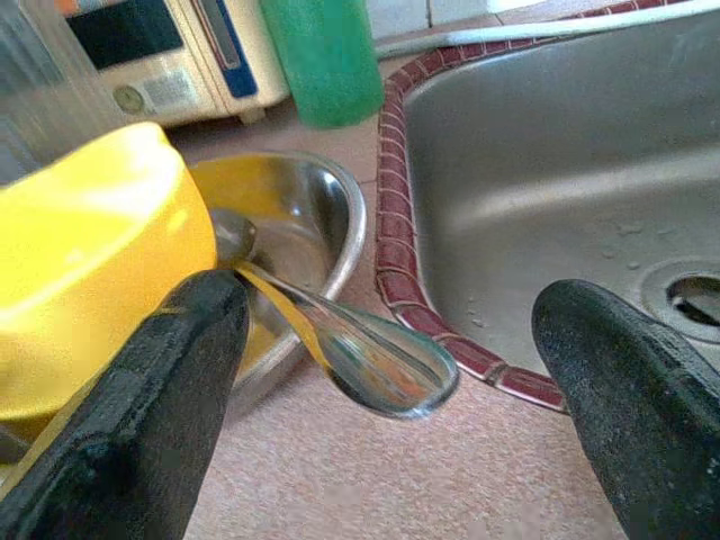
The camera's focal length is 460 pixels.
* **the spot at pixel column 702, row 111 distance from viewpoint:** 0.37 m
* **distance from camera to the spot at pixel column 9, row 134:** 0.21 m
* **3D distance between the spot at pixel column 207, row 353 and the spot at pixel column 390, row 464:** 0.06 m
